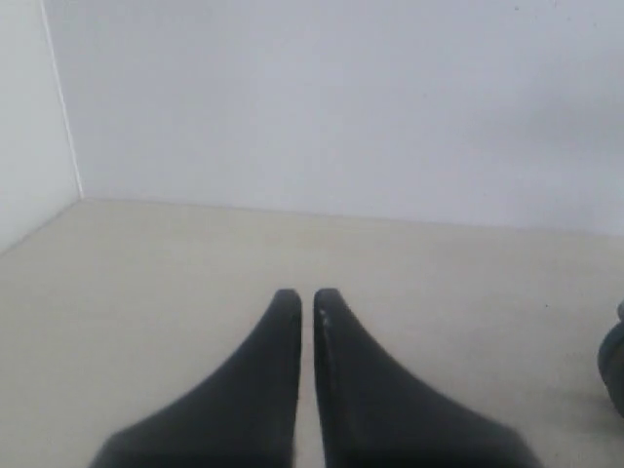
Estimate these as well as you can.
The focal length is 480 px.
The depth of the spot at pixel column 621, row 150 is 50.8 centimeters.
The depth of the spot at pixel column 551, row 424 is 32.3 centimeters.
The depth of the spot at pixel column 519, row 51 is 47.7 centimeters.
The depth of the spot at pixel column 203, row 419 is 6.5 centimeters.
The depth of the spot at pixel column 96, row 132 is 58.1 centimeters.
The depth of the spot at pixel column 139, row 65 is 53.7 centimeters.
